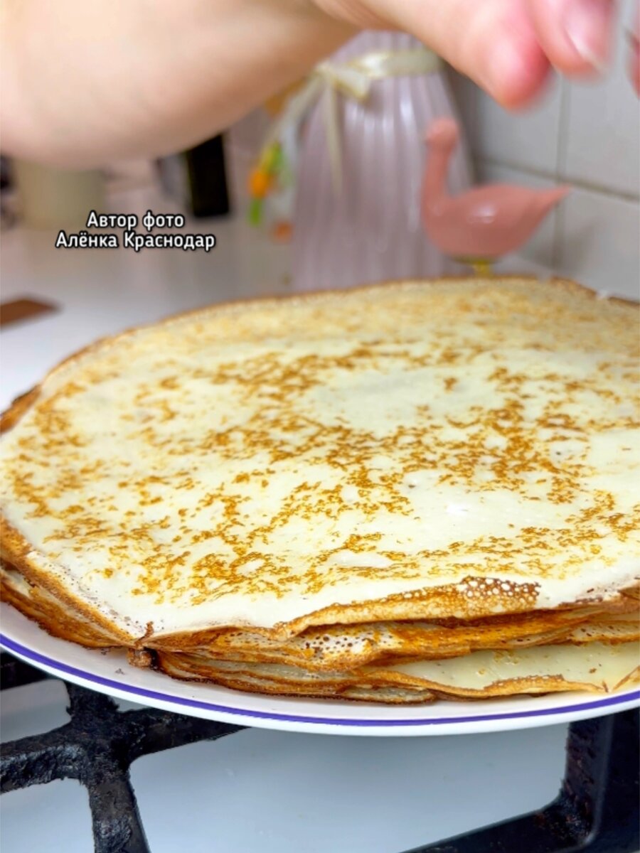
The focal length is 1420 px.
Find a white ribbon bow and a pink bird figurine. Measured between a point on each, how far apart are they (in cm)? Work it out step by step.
White ribbon bow: pixel (347, 87), depth: about 91.2 cm
Pink bird figurine: pixel (476, 208), depth: about 84.7 cm
Difference in the image plane: about 11.6 cm
Depth difference = 91.2 - 84.7 = 6.5 cm
Total distance = sqrt(difference in the image plane^2 + depth difference^2) = sqrt(11.6^2 + 6.5^2) = 13.3 cm
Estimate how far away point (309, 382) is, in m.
0.70
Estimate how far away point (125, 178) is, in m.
1.26
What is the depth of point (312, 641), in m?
0.56
